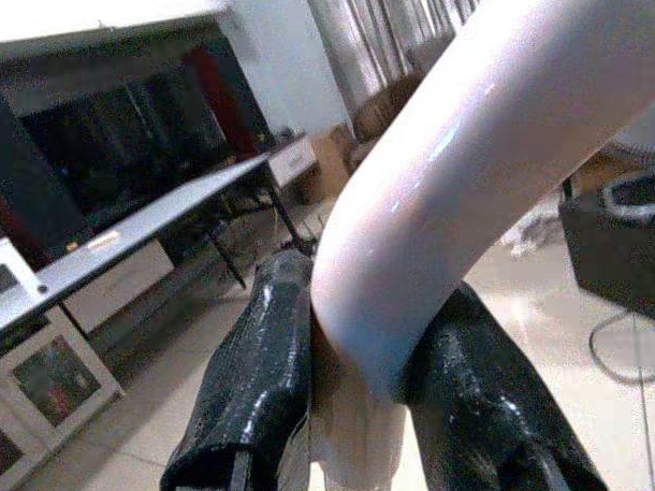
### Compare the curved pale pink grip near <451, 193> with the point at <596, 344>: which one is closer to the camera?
the curved pale pink grip near <451, 193>

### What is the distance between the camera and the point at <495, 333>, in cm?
It's roughly 6.5 cm from the lens.

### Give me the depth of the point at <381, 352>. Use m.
The point at <381, 352> sits about 0.066 m away.

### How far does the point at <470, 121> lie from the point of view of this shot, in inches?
I'd say 2.2 in.

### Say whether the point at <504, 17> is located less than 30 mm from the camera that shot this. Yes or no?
No.

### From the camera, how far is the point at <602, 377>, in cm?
Approximately 96.6 cm.

